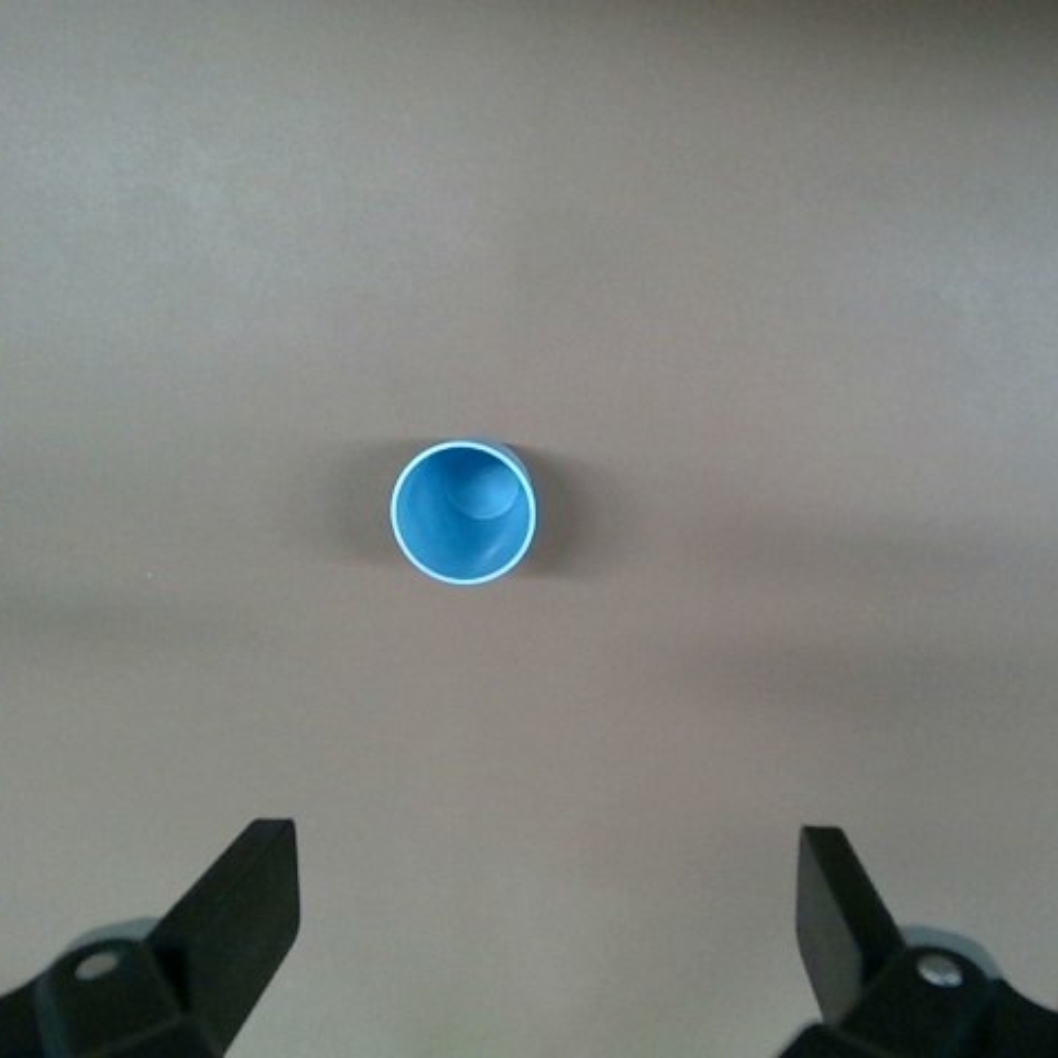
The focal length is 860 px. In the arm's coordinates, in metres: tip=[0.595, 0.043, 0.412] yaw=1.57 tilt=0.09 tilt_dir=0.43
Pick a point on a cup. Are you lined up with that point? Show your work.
Cup: at (461, 514)
Where the gripper would land: (566, 502)
Offset right in the image ≈ -0.068 m
Offset up in the image ≈ -0.004 m
Image right, in the arm's axes = (cos(yaw), sin(yaw)) = (cos(1.57), sin(1.57)) = (0.001, 1.000)
Image up, in the arm's axes = (-sin(yaw), cos(yaw)) = (-1.000, 0.001)
Move = offset right × image right + offset up × image up = -0.068 × (0.001, 1.000) + (-0.004) × (-1.000, 0.001) = (0.004, -0.068) m
Target = tip + move = (0.595, 0.043) + (0.004, -0.068) = (0.599, -0.025) m
Distance to move = √(0.004² + (-0.068)²) = 0.068 m
Lined up (within 0.02 m)? 0.068 ≥ 0.02, so no
